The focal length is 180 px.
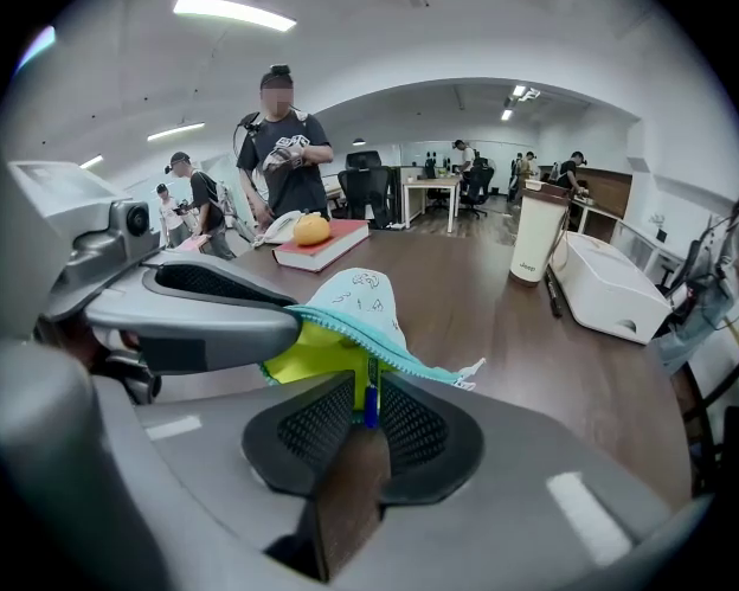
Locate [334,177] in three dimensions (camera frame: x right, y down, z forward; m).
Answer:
(-0.586, -1.992, 2.630)

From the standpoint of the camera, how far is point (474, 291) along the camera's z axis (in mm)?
296

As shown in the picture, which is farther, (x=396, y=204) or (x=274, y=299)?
(x=396, y=204)

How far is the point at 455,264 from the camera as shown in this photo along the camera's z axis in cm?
37.8

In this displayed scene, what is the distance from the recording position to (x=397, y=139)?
4031 millimetres

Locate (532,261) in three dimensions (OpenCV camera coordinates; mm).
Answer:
(299, -60, 259)

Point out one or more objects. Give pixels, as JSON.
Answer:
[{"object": "pouch", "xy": [354, 301]}, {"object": "pen", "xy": [367, 392]}]

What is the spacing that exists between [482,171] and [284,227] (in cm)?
357.1

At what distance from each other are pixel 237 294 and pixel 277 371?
2.18 inches

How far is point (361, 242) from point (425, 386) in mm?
508

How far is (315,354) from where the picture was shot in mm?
118

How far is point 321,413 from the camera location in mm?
76

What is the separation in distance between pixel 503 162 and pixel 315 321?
647.8 cm

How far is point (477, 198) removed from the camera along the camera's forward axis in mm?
2816

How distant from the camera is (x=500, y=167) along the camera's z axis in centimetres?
376.7

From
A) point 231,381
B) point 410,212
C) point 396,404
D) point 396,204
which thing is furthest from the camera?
point 410,212

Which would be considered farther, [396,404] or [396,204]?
[396,204]

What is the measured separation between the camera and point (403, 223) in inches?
108.59
